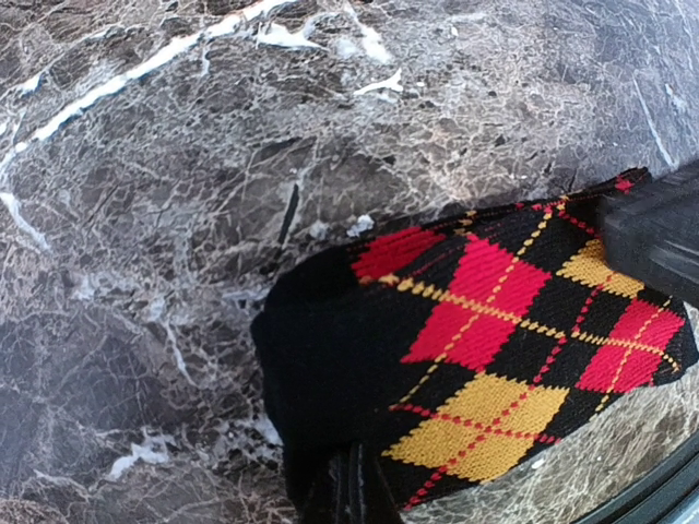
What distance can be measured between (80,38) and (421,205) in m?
0.136

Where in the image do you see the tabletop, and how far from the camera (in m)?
[164,218], 0.099 m

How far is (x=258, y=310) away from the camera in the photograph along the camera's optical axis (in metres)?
0.101

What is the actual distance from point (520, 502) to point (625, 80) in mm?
180

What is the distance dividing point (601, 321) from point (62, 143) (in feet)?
0.605

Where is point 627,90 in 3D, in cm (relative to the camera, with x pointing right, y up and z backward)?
(12.6, 7.6, -11.9)

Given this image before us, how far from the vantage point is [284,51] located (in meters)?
0.104

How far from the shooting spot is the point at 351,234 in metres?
0.104

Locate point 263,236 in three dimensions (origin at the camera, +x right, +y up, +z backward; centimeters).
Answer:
(-2.1, 0.7, -10.2)

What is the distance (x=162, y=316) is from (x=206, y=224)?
29mm

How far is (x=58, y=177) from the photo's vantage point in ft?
0.313

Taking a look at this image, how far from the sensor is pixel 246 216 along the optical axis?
10.2 centimetres

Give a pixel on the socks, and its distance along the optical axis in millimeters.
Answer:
(481,349), 95 millimeters

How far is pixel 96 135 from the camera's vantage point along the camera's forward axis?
97 millimetres

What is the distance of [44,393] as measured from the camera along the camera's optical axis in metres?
0.092

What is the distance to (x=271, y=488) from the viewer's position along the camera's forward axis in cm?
9.9
